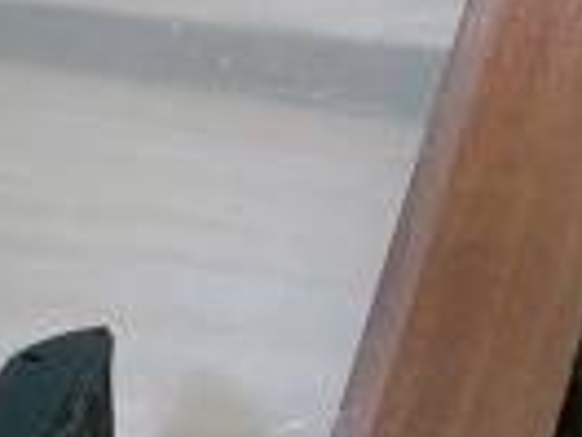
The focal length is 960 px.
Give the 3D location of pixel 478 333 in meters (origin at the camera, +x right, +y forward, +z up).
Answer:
(0.018, 0.093, -0.011)

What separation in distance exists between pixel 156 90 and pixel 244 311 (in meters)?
0.069

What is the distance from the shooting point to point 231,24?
0.236 m

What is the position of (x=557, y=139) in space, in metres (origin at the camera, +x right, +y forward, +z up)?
(0.027, 0.099, 0.008)

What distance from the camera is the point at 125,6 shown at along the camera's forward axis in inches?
9.87

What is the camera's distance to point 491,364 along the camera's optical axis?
0.091m

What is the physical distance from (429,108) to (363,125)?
14 mm

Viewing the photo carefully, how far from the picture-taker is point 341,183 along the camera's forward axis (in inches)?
7.77

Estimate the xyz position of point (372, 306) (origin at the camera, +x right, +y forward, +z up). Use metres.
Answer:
(0.015, 0.176, -0.016)

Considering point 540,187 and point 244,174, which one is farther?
point 244,174

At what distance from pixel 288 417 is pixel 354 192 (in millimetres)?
51

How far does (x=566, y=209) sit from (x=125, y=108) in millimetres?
149

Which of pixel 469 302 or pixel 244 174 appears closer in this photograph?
pixel 469 302

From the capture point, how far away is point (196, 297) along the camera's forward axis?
0.618ft

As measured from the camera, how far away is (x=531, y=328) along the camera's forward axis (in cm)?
9.1

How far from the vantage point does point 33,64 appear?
246 millimetres

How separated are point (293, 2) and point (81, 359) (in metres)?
0.157

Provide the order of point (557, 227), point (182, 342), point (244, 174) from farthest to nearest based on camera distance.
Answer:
point (244, 174) > point (182, 342) > point (557, 227)

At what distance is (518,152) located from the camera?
3.94 inches

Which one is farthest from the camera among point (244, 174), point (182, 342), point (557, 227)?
point (244, 174)

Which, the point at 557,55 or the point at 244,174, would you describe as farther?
the point at 244,174

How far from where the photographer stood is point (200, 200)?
0.204 metres

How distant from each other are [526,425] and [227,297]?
105 millimetres
